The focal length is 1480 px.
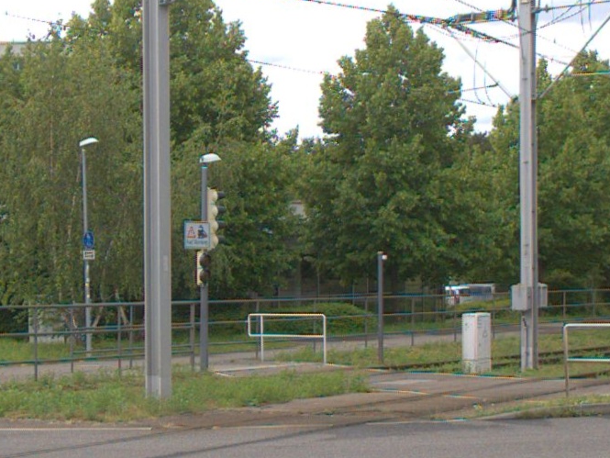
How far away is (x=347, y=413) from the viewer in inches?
758

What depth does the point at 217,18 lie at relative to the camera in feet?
168

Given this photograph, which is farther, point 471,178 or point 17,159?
point 471,178

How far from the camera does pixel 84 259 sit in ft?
115

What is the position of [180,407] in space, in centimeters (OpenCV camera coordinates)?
(-164, 224, 1944)

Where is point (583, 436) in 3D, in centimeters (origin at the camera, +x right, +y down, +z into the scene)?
(291, 208, 1580)

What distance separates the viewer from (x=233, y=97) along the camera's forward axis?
41562mm

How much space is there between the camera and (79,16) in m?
48.7

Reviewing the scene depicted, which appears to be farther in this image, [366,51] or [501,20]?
[366,51]

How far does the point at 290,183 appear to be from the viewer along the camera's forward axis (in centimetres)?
4917

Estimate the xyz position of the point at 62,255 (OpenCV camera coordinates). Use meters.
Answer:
(-5.90, 0.62, 35.83)

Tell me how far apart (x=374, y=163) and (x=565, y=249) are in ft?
40.7

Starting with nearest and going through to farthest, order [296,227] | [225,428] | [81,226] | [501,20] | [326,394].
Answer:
[225,428], [326,394], [501,20], [81,226], [296,227]

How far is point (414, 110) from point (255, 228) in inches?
309

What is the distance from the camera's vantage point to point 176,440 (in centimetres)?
1600

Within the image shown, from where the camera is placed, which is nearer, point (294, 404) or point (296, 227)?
point (294, 404)

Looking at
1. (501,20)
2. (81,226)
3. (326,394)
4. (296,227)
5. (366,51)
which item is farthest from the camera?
(366,51)

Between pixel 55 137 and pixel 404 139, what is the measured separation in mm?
18225

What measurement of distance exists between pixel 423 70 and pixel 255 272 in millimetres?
9510

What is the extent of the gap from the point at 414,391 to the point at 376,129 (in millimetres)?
28987

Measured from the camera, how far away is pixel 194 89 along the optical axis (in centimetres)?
4718

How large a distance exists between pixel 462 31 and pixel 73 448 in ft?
65.2

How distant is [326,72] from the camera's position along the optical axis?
5453 centimetres
